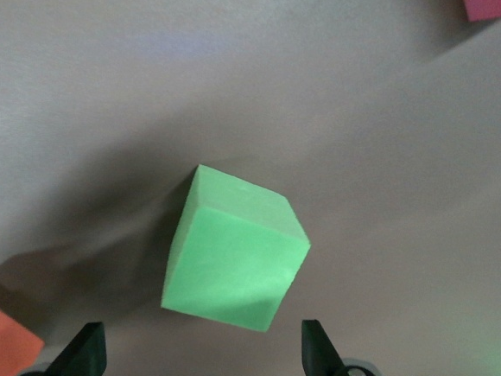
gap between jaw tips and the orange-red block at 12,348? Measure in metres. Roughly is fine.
0.11
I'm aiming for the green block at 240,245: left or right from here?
right
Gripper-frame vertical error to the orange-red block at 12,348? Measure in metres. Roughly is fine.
down: 0.02
